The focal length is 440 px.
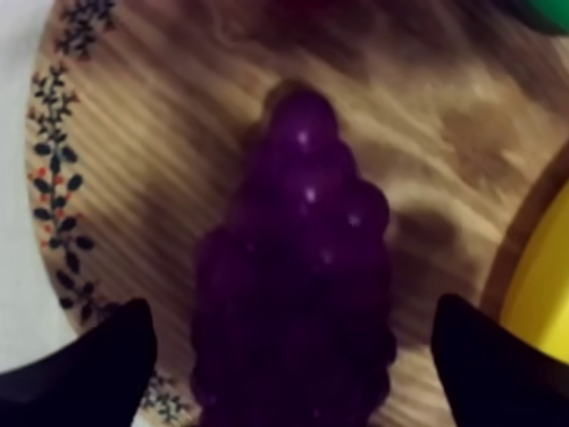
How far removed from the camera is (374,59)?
125mm

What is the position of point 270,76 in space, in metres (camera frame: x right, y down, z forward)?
(-0.004, -0.042, 0.130)

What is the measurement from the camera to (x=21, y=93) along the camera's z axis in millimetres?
142

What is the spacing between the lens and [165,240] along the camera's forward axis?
0.149 meters

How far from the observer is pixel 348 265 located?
10.7cm

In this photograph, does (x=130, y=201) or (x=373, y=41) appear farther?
(x=130, y=201)

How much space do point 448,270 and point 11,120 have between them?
171 mm

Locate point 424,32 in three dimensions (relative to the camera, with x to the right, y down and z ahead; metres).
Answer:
(0.042, -0.055, 0.121)

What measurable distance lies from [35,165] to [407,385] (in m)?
0.164

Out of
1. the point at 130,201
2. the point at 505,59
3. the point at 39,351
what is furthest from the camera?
the point at 39,351

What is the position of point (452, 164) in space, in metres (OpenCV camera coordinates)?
(0.052, -0.016, 0.131)

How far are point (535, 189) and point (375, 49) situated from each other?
0.070m

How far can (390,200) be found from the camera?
13.6cm

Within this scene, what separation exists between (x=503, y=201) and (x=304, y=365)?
83 millimetres

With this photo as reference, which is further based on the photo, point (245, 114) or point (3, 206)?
point (3, 206)

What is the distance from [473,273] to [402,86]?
0.066 m

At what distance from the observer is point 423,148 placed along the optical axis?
13.0cm

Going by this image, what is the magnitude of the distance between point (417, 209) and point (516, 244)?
3.8cm

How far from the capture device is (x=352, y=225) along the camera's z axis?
0.109 metres

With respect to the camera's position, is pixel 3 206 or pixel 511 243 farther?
pixel 3 206

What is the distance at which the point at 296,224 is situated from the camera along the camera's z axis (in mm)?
106

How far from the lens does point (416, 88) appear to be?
12.6 centimetres

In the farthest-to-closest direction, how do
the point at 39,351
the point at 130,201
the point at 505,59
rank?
1. the point at 39,351
2. the point at 130,201
3. the point at 505,59
